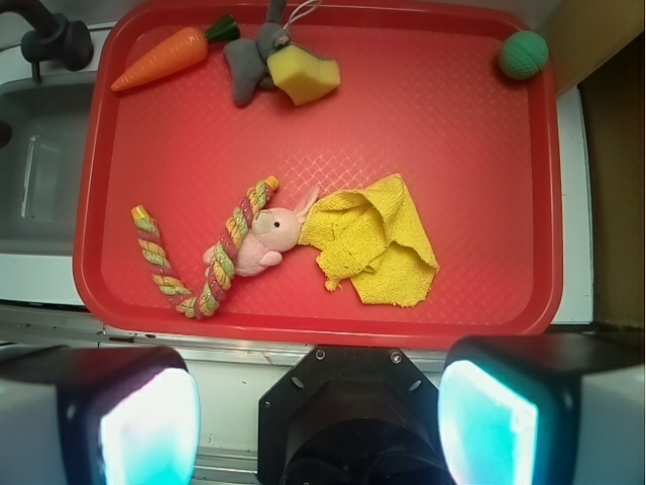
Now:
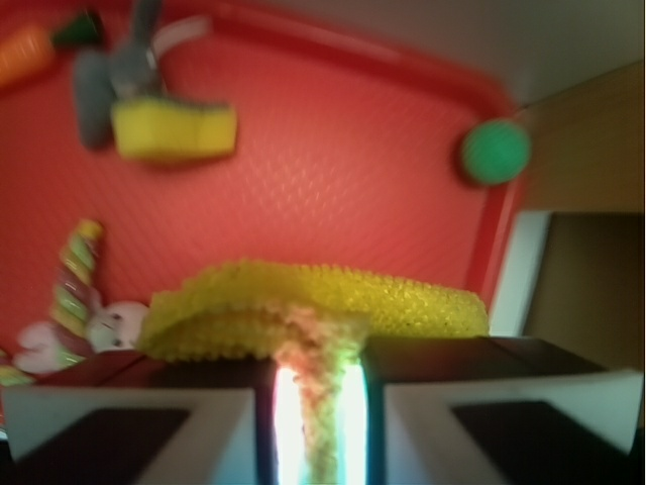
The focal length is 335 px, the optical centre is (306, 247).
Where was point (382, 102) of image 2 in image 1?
[433, 43]
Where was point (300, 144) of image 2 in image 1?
[383, 77]
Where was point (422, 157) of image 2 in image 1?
[472, 72]
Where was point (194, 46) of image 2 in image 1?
[300, 30]
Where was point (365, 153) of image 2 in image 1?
[430, 76]
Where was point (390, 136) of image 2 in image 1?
[445, 63]
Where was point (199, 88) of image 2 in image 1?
[308, 54]
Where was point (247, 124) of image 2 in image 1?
[345, 71]
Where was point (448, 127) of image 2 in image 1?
[485, 51]
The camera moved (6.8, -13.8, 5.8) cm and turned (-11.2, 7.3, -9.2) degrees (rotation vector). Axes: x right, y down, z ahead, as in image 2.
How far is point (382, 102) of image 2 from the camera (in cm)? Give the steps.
Same point in image 1: (433, 43)
Lens distortion: too large to triangulate
Depth by eye ≈ 22.6 cm
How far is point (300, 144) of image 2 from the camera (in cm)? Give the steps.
Same point in image 1: (383, 77)
Lens distortion: small
Without the rotation = (383, 77) rotated by (11.2, -7.3, 9.2) degrees = (380, 4)
Shift in y = 4 - 144 = -140 px
Pixels from centre = 4 - 247 = -243 px
Depth = (focal length * move down - pixels from centre * move ahead) / shift = (335 * (-13.8) - (-243) * 5.8) / (-140) = (-4623 - (-1409.4)) / (-140) = -3213.6 / (-140) = 23.0 cm
